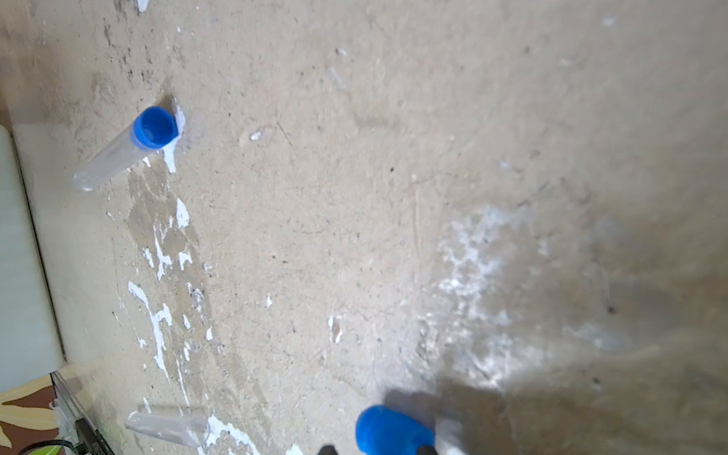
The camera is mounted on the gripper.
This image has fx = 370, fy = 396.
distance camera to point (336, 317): 12.3 cm
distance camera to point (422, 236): 9.6 cm
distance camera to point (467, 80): 8.3 cm
